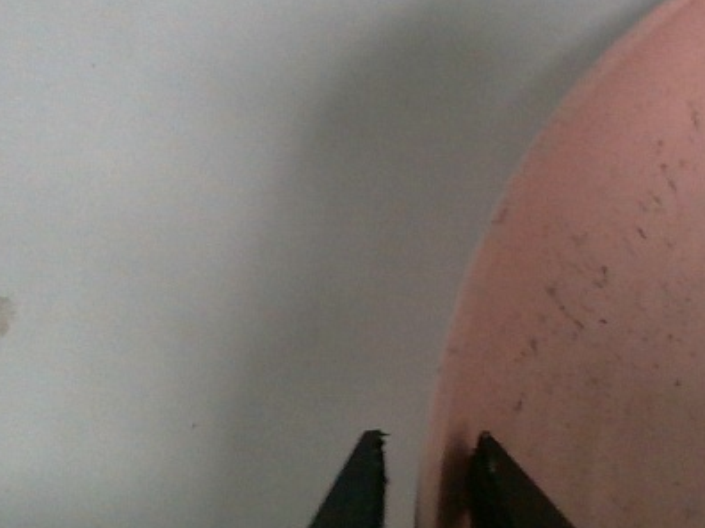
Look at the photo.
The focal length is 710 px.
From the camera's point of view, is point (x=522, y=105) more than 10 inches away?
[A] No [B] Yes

[A] No

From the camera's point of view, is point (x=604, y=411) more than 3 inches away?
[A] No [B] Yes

[B] Yes

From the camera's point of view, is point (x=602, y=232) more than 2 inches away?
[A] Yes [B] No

[A] Yes

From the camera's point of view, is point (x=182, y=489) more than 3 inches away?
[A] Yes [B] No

[A] Yes

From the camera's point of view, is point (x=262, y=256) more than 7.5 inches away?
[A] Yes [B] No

[B] No

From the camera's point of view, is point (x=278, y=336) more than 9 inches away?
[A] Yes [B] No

[B] No

